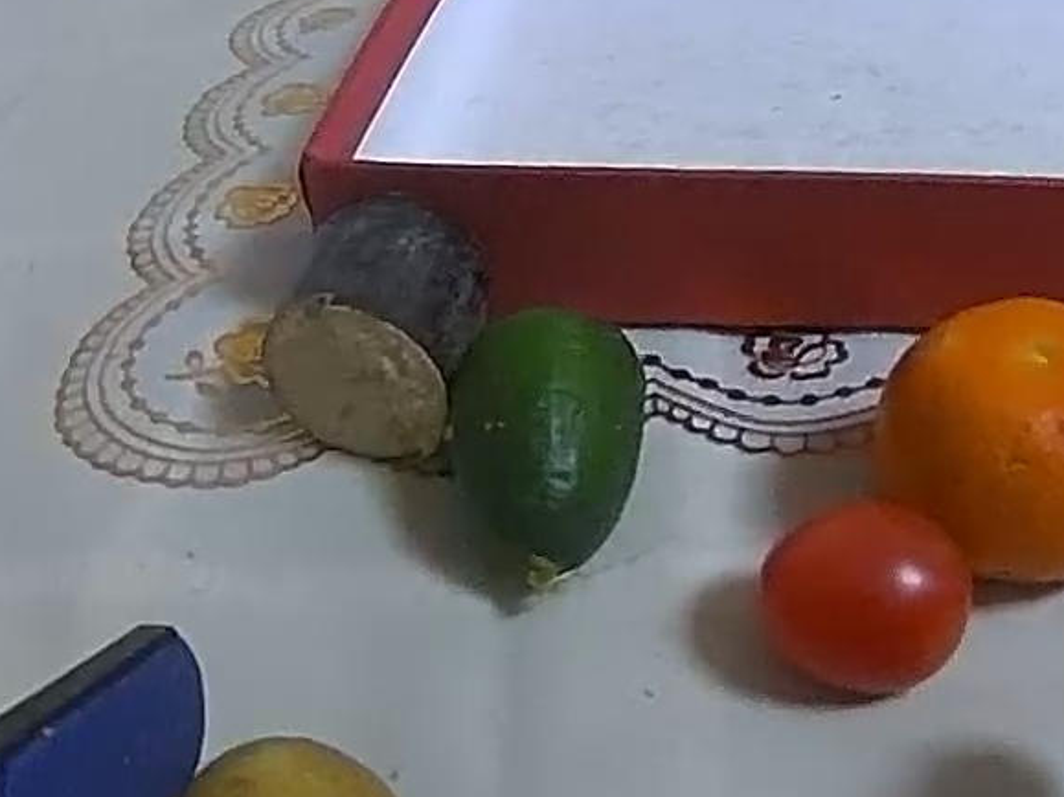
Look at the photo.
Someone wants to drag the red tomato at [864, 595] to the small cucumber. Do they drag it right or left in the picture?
Left.
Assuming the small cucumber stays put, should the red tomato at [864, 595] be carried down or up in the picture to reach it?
Up.
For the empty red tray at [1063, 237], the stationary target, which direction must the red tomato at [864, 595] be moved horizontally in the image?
Right.
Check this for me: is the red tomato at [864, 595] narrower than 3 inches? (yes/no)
Yes.
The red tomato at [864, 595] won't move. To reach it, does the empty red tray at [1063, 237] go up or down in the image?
Down.
